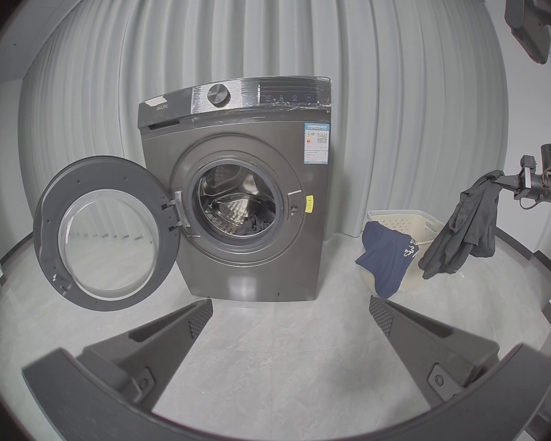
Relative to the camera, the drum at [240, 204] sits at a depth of 0.855 m.
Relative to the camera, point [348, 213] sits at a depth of 1.119 m.
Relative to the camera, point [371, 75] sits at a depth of 0.670 m.
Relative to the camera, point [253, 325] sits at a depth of 0.628 m.
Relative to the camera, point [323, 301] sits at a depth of 0.713 m.
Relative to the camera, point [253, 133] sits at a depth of 0.417 m.
